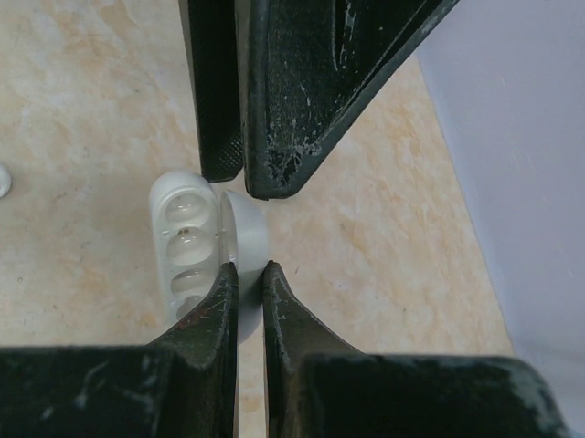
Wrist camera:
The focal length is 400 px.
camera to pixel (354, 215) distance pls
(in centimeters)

45.4 centimeters

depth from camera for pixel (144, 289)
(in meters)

0.293 meters

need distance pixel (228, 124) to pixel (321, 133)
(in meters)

0.056 meters

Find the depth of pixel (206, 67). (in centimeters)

13.4 centimeters

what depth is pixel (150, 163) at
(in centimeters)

32.1 centimeters

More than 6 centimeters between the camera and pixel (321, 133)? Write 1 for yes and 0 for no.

1

